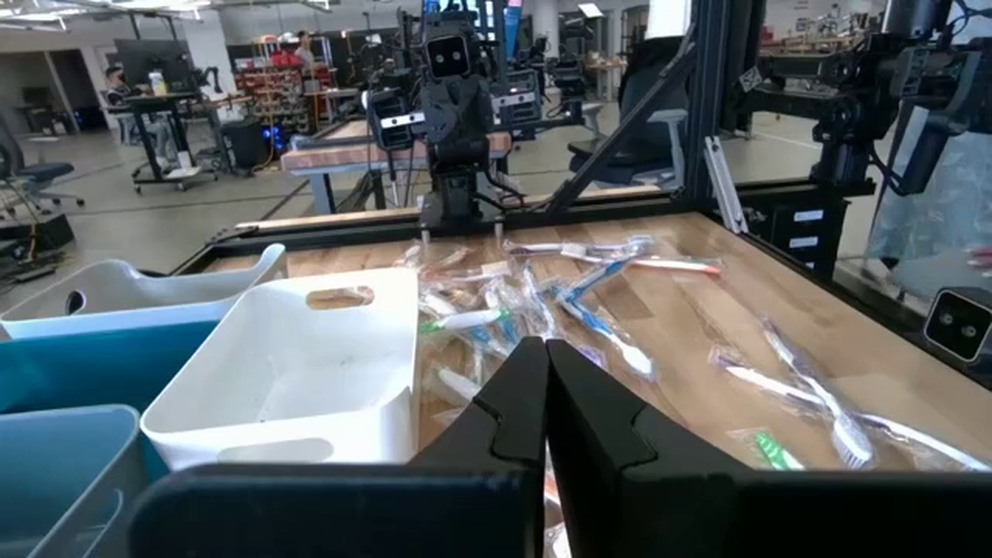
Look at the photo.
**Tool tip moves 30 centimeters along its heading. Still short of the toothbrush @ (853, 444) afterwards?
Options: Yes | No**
No

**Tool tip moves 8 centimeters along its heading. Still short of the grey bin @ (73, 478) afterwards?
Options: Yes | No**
Yes

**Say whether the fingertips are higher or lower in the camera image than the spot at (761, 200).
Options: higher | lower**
lower

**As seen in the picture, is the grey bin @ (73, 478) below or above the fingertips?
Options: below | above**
below

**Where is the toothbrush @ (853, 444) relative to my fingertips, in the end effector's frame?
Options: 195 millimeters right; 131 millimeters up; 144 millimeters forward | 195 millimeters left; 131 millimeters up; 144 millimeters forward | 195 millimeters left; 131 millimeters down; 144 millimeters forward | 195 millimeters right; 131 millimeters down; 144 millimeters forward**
195 millimeters right; 131 millimeters down; 144 millimeters forward

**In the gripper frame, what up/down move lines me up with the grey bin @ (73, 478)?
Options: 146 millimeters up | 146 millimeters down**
146 millimeters down

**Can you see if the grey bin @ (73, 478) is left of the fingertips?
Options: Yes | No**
Yes

